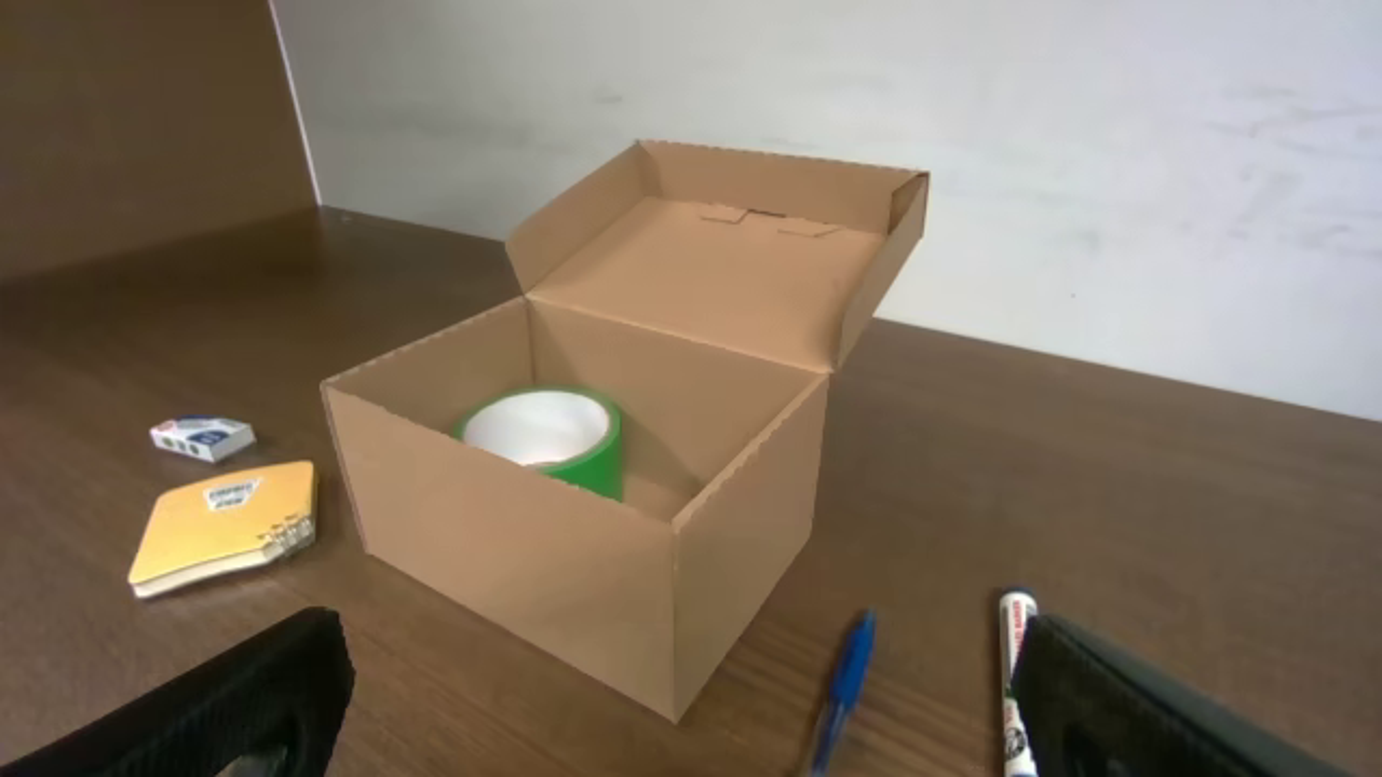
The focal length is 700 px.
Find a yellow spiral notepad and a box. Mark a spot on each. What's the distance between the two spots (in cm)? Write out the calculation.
Yellow spiral notepad: pixel (227, 521), depth: about 36.4 cm
Box: pixel (707, 262), depth: about 41.8 cm
Difference across the image: about 29.1 cm
Depth difference = 41.8 - 36.4 = 5.4 cm
Straight-line distance = sqrt(difference across the image^2 + depth difference^2) = sqrt(29.1^2 + 5.4^2) = 29.6 cm
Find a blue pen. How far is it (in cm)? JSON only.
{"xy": [847, 683], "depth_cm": 28.8}
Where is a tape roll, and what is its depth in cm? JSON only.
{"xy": [549, 428], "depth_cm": 38.4}
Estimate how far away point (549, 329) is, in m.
0.414
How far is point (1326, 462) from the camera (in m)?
0.438
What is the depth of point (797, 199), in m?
0.425
